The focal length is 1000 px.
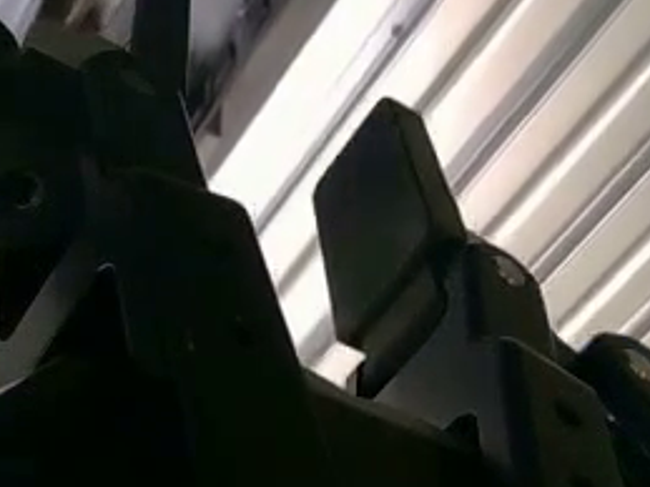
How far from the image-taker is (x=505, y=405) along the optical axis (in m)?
0.094

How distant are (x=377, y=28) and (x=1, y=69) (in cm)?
15.8

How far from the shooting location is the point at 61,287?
0.095 meters

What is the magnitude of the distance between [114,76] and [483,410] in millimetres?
55

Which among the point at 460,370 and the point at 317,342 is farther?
the point at 317,342

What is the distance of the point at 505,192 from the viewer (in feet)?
0.920

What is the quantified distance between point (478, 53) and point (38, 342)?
0.183 m

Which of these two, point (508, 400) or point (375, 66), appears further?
point (375, 66)

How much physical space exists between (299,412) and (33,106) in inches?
1.82

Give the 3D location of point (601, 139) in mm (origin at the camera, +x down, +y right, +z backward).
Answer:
(-29, 74, -273)

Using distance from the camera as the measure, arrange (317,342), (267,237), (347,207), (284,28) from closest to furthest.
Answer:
(347,207), (284,28), (267,237), (317,342)

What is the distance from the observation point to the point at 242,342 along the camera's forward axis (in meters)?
0.082

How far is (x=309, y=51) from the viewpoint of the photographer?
251mm

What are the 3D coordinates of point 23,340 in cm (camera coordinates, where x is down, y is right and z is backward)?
(0.9, -3.0, -9.7)

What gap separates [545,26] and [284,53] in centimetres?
6.6

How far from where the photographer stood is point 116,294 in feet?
0.290

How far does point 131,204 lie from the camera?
90 mm

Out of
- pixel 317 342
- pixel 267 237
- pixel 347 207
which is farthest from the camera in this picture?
pixel 317 342

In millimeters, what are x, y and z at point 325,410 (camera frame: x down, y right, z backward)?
(14, 0, -87)

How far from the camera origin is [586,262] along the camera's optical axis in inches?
11.69

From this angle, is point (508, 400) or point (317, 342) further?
point (317, 342)

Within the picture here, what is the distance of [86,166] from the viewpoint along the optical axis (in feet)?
0.334
